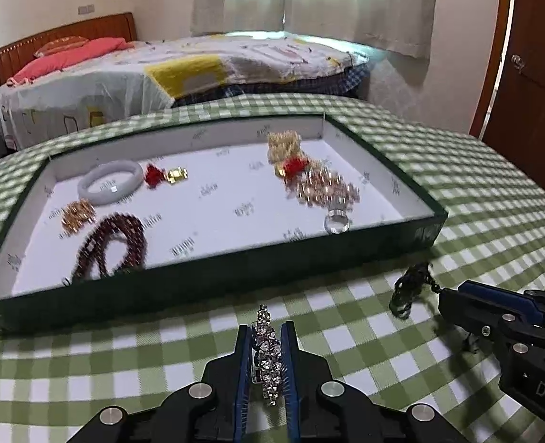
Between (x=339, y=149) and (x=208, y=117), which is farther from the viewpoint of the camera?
(x=208, y=117)

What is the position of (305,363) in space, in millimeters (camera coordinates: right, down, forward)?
(11, 47, 89)

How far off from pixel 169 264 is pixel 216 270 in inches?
0.99

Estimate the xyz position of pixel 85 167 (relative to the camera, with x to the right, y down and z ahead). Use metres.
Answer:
(-0.208, -0.068, 0.277)

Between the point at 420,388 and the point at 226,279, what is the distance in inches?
4.86

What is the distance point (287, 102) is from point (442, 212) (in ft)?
1.415

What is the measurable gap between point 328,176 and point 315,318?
0.143 meters

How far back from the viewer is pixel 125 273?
12.9cm

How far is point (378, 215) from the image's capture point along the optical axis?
0.783 ft

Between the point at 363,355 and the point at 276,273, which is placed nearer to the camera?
the point at 363,355

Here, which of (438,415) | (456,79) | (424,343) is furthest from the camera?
(456,79)

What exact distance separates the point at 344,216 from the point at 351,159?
0.101m

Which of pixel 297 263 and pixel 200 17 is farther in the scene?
pixel 200 17

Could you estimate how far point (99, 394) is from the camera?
0.360 feet

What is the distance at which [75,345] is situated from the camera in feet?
0.423

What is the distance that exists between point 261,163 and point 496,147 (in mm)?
1771

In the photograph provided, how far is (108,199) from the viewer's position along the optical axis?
0.763 feet

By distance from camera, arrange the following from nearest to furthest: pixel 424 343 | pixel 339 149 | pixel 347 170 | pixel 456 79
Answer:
pixel 424 343 → pixel 347 170 → pixel 339 149 → pixel 456 79

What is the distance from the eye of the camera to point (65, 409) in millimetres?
98

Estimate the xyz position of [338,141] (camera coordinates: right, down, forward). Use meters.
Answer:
(0.076, -0.094, 0.325)

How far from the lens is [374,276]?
0.186m

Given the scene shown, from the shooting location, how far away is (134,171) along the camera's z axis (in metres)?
0.272

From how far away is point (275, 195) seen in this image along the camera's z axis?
0.251 metres
